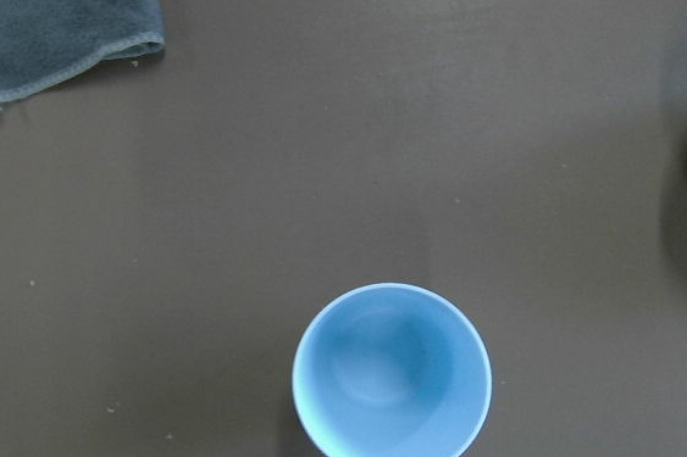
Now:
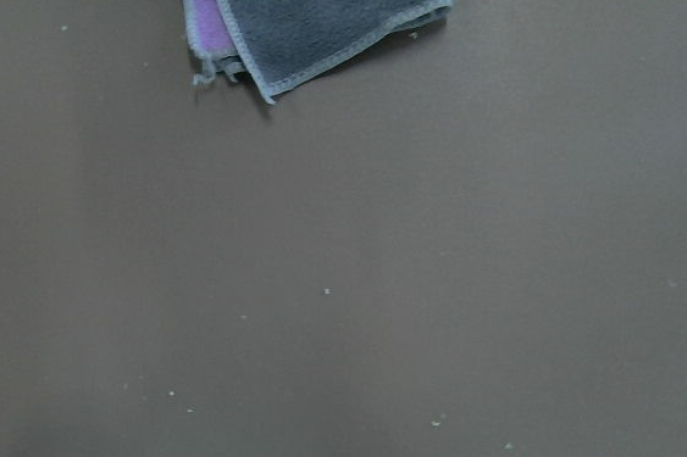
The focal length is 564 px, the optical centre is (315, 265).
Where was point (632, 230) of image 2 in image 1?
[296, 258]
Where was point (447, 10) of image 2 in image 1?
[159, 45]
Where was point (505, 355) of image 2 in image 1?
[176, 356]
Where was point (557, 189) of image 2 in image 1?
[238, 215]
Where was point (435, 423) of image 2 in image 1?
[110, 410]
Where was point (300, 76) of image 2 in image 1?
[31, 87]
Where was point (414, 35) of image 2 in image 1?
[135, 63]
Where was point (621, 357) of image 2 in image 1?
[273, 368]
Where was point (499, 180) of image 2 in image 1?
[191, 201]
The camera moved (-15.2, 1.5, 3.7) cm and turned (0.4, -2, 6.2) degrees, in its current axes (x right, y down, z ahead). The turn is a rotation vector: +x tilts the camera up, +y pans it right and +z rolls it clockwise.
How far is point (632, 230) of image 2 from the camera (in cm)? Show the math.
In image 1: (296, 258)
Lens distortion: small
Corrected for the turn = (296, 258) rotated by (-0.4, 2, -6.2) degrees = (315, 263)
Shift in x = 315 - 632 = -317 px
Pixels from centre = 315 - 315 = 0 px
Depth = (focal length * move right - pixels from centre * move ahead) / shift = (564 * (-15.2) - 0 * 3.7) / (-317) = (-8572.8 - 0) / (-317) = -8572.8 / (-317) = 27.0 cm
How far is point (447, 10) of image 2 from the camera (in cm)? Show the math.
In image 1: (159, 45)
Lens distortion: small
Corrected for the turn = (159, 45) rotated by (-0.4, 2, -6.2) degrees = (158, 68)
Shift in x = 158 - 447 = -289 px
Pixels from centre = 158 - 315 = -157 px
Depth = (focal length * move right - pixels from centre * move ahead) / shift = (564 * (-15.2) - (-157) * 3.7) / (-289) = (-8572.8 - (-580.9)) / (-289) = -7991.9 / (-289) = 27.7 cm
